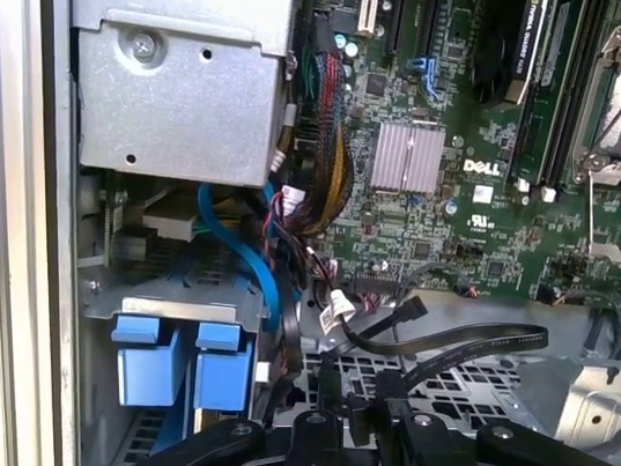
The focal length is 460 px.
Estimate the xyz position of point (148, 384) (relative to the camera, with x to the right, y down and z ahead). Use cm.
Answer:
(-6.6, 6.2, 18.7)

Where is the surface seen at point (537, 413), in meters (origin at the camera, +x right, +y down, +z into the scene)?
(0.149, 0.118, 0.289)

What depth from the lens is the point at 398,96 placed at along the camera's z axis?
293mm

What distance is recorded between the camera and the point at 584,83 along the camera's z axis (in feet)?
0.956

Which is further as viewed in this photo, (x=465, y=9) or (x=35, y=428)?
(x=465, y=9)

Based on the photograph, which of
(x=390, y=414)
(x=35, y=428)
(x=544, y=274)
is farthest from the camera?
(x=544, y=274)

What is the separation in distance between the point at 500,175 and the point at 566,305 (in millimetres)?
128

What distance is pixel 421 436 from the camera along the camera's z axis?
103 millimetres

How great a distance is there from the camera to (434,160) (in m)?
0.294

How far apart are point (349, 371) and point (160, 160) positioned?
0.737ft

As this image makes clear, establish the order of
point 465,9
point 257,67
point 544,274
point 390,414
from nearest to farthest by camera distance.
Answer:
1. point 390,414
2. point 257,67
3. point 465,9
4. point 544,274

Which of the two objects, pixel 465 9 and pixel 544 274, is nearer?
pixel 465 9

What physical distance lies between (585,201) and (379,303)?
6.22 inches

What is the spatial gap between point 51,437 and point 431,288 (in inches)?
9.71

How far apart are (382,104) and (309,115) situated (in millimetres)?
47

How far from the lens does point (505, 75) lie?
0.752 ft

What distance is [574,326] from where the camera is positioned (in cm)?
35.8

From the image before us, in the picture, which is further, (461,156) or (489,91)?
(461,156)

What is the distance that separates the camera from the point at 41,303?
0.160 meters

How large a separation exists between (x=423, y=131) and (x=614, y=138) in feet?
0.447

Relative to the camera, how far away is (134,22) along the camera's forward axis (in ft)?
0.467

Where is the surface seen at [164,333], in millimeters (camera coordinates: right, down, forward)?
(-60, 41, 188)

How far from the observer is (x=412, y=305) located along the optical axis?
303 mm
